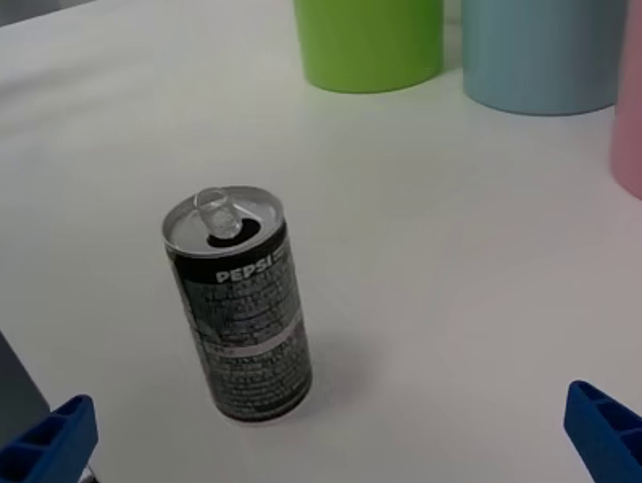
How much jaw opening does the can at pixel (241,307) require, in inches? Just about 2.0 in.
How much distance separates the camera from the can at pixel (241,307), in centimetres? 26.2 cm.
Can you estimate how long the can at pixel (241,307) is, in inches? I make the can at pixel (241,307) about 4.5 in.
